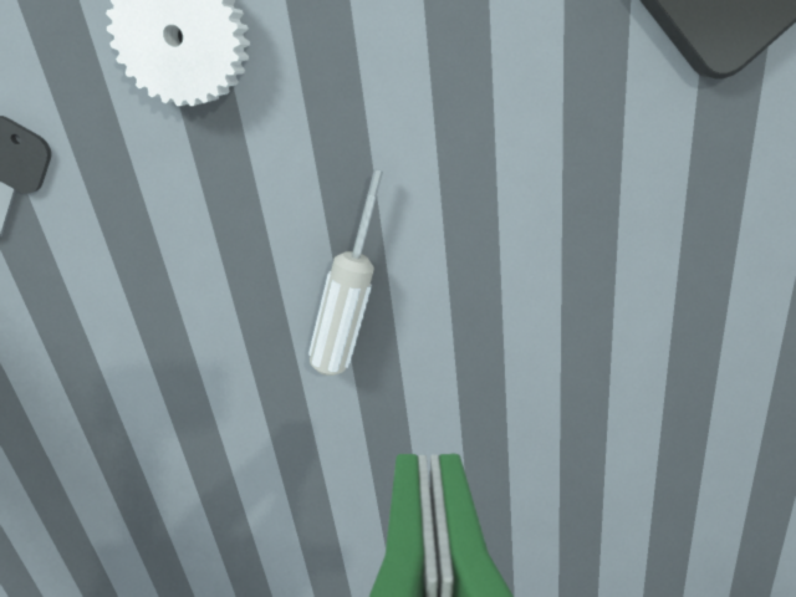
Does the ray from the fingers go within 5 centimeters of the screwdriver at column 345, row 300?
yep
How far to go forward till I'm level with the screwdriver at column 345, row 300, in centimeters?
10.9 centimeters
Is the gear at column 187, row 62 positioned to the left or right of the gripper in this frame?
left
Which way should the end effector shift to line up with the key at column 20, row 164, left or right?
left
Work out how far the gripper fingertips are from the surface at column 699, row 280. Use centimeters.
17.0 centimeters
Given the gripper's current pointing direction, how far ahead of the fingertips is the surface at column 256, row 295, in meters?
0.128 meters
